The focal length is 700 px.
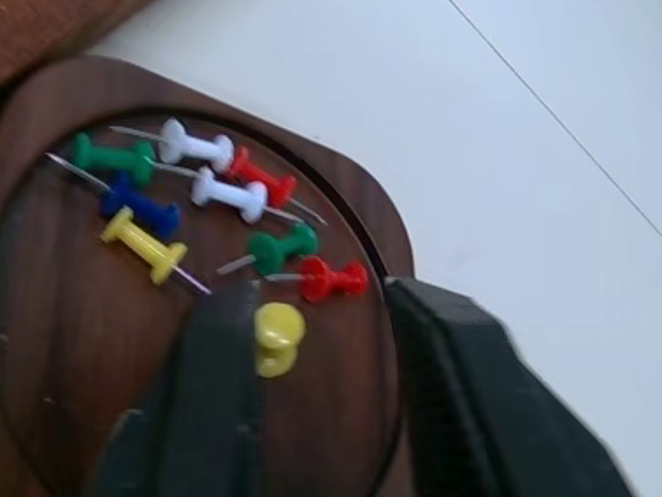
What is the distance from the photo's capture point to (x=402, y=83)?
0.208 metres

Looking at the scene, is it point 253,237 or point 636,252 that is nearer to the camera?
point 253,237

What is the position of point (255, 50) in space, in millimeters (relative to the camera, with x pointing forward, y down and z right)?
(170, -50, -19)

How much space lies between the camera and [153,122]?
13.0 centimetres

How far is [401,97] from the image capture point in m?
0.204

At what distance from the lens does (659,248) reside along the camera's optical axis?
283 millimetres

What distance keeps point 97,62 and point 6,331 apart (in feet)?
0.174

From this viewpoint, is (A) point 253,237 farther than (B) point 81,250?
Yes

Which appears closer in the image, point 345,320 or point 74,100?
point 74,100

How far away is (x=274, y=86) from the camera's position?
17.0cm

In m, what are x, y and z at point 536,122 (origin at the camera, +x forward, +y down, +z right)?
(0.255, -0.046, 0.073)

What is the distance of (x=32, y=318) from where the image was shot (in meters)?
0.104

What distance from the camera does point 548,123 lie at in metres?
0.261

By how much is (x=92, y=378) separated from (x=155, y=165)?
0.041 metres

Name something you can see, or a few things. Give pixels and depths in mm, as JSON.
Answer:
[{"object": "small reddish-brown tray", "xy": [60, 406], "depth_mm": 102}, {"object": "yellow pushpin", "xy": [280, 334], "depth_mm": 128}]

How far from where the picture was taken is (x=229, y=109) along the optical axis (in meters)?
0.143
